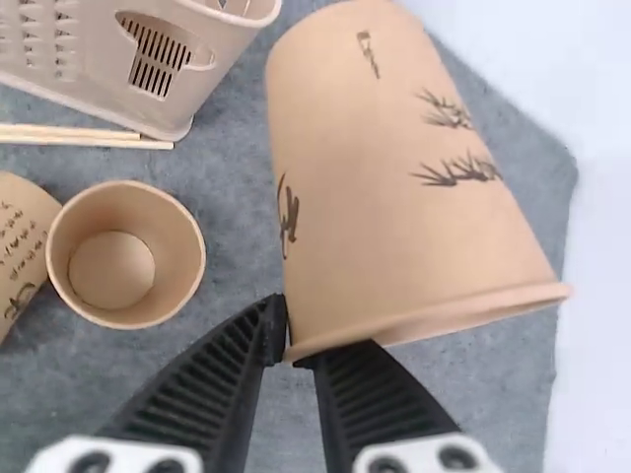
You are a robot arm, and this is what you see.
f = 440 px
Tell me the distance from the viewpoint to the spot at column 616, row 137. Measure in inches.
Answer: 22.8
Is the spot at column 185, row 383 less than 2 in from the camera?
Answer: no
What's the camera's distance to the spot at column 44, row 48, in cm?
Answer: 24.2
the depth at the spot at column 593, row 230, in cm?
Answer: 56.9
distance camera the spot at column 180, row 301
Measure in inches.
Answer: 9.0
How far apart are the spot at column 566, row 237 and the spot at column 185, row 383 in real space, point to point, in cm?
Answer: 61.3
